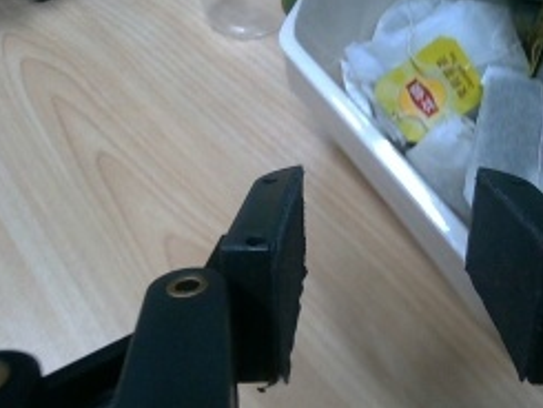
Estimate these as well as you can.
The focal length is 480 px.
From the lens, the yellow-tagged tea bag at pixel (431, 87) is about 15 centimeters away.
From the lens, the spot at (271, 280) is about 7 centimeters away.
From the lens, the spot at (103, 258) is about 20 centimeters away.
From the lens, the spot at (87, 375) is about 7 centimeters away.
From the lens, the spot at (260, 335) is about 8 centimeters away.
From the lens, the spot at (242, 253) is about 7 centimeters away.
